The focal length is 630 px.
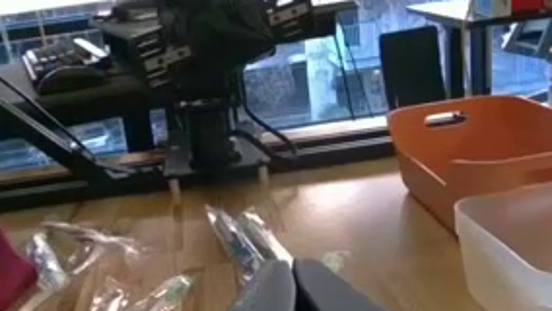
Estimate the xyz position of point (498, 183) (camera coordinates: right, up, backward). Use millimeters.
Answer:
(171, -22, -497)

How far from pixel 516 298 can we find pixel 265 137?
475mm

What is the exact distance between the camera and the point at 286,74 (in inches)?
143.96

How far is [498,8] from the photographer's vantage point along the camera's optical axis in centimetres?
231.3

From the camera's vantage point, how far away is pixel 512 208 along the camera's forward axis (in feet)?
1.524

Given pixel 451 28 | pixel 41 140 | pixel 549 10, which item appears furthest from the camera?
pixel 451 28

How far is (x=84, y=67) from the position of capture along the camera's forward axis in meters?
1.103

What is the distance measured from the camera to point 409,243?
549mm

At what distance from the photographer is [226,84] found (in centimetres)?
72.0

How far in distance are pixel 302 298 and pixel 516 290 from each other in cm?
32.8

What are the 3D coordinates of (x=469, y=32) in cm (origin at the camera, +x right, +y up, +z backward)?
(75.7, 48.5, -255.3)

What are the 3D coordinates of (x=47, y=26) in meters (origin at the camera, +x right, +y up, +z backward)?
(-1.235, 0.697, -3.363)

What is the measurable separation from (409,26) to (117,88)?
2.791 m

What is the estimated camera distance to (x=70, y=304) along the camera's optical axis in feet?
1.620

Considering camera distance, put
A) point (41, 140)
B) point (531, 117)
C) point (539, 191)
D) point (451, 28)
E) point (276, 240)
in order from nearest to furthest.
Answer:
point (539, 191) < point (276, 240) < point (531, 117) < point (41, 140) < point (451, 28)

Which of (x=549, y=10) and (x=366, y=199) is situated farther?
(x=549, y=10)

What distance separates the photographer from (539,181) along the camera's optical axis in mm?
502

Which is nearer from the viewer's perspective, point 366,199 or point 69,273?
point 69,273

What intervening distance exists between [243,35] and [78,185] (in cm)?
29.9

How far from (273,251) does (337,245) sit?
0.064 meters

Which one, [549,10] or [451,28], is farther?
[451,28]

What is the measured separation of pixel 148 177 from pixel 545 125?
42.8 cm

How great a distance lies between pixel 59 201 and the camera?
731 mm
